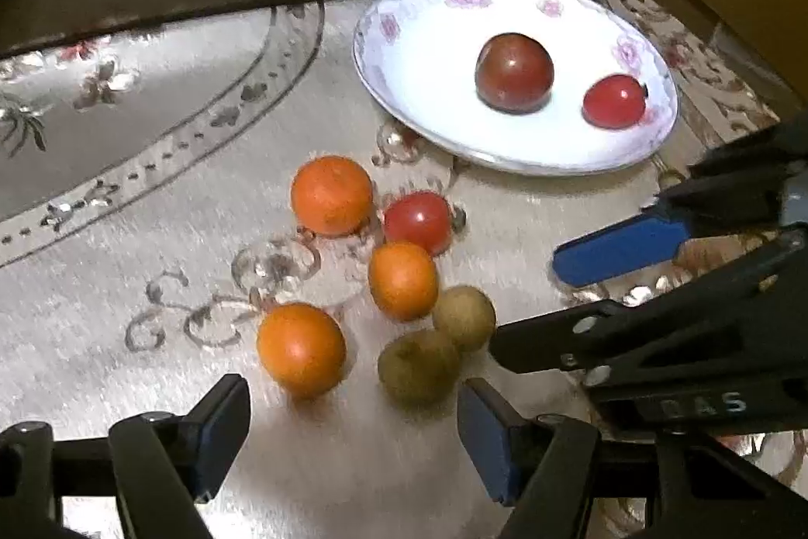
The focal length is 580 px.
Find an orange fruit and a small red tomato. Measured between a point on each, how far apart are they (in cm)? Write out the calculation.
Orange fruit: pixel (333, 197), depth ≈ 24.0 cm
Small red tomato: pixel (419, 218), depth ≈ 23.7 cm
Offset across the image ≈ 3.7 cm
Depth offset = 24.0 − 23.7 = 0.3 cm
Total distance = √(offset across the image² + depth offset²) = √(3.7² + 0.3²) = 3.7 cm
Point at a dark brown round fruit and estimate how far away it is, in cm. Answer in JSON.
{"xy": [514, 71], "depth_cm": 27.4}
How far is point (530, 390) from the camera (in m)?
0.21
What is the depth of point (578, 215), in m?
0.27
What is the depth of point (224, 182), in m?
0.28
